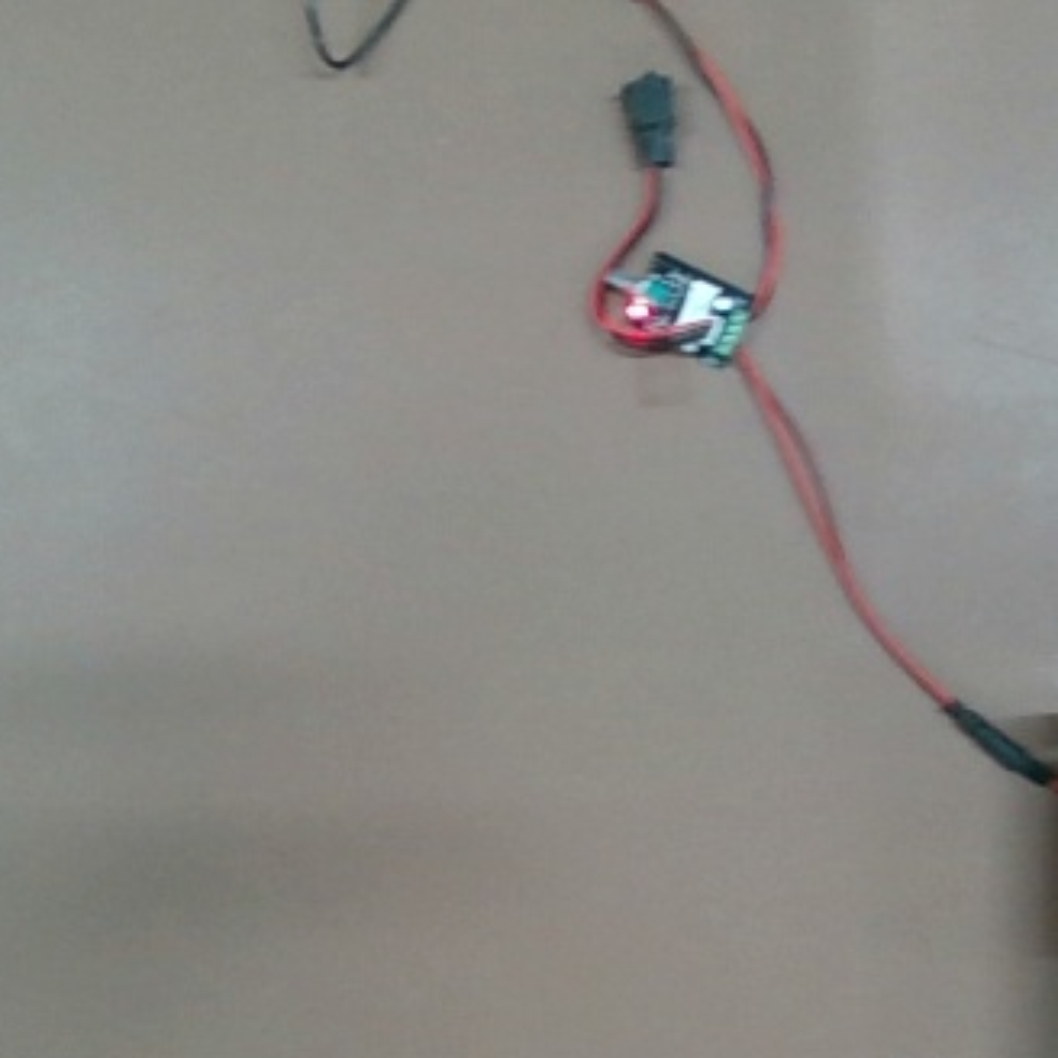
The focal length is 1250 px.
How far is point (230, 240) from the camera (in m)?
0.561
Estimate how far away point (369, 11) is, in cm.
54.8
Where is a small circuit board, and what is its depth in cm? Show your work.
Position in the image: (678, 295)
Endpoints: (634, 284), (739, 334)
Span in the image = √((739 − 634)² + (334 − 284)²) = 116 px
Physical span ≈ 5.1 cm
Depth = focal length × physical span ÷ span in the image = 1250 × 5.1 ÷ 116 = 55.0 cm
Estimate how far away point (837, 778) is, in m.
0.588
